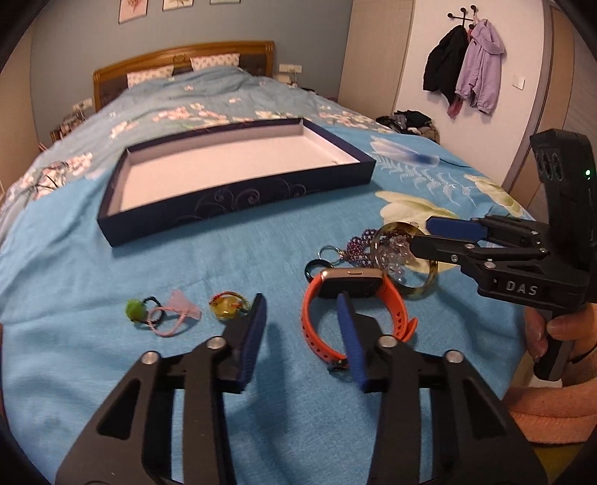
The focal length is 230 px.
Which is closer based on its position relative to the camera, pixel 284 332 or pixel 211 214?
pixel 284 332

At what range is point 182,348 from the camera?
0.111 metres

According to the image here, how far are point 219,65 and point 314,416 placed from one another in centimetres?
217.0

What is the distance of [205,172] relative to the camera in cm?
25.3

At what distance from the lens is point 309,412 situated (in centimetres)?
9.6

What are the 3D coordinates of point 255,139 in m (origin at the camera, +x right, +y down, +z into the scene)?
(-0.074, -0.162, 0.338)

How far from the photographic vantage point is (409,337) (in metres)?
0.119

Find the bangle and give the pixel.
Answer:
[412, 261]

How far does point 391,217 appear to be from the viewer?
22.7cm

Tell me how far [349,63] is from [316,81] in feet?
1.464

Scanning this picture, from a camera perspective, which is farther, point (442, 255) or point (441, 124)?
point (441, 124)

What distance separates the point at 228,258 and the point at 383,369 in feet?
0.438

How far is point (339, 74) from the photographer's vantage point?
2159 mm

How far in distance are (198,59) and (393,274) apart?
2243 millimetres

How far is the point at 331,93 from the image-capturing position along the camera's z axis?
233.2cm

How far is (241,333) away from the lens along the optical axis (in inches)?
3.25

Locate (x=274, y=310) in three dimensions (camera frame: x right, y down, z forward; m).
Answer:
(-0.017, 0.045, 0.141)

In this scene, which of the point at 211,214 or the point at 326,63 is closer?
the point at 211,214
